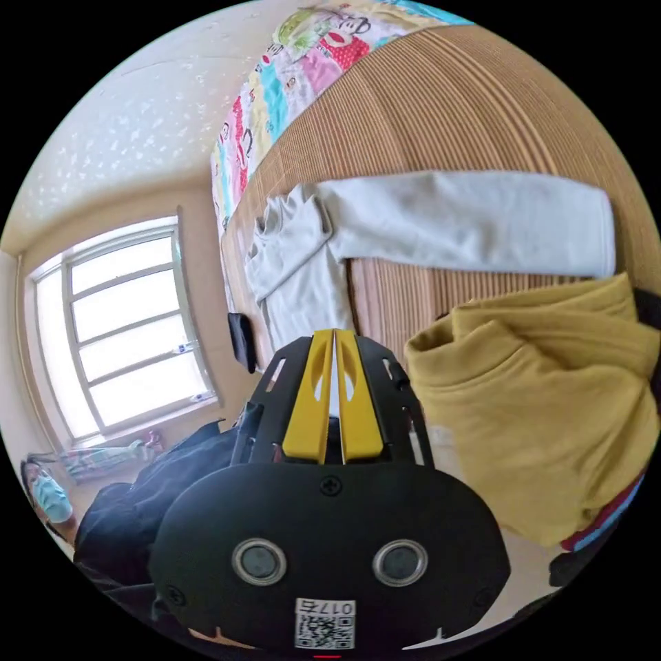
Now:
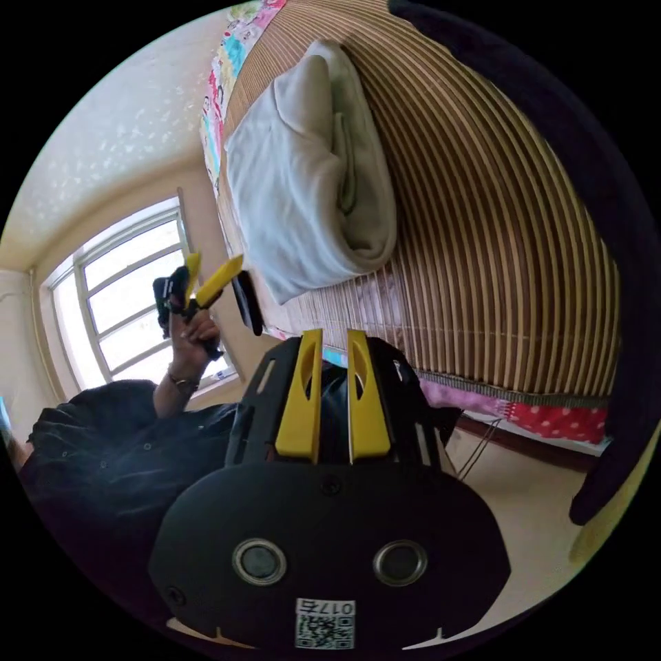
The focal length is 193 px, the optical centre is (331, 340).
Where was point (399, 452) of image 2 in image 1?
on the gripper
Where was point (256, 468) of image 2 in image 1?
on the gripper
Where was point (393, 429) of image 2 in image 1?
on the gripper
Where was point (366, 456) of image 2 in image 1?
on the gripper
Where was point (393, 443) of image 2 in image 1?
on the gripper
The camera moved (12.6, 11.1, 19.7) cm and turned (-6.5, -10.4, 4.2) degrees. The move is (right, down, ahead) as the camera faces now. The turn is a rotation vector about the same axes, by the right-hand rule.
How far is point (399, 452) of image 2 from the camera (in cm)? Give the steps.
Match in image 1: it moves with the camera, so can't triangulate
Depth by eye ≈ 5.8 cm
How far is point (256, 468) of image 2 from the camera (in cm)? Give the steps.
Match in image 1: it moves with the camera, so can't triangulate
Depth by eye ≈ 4.8 cm
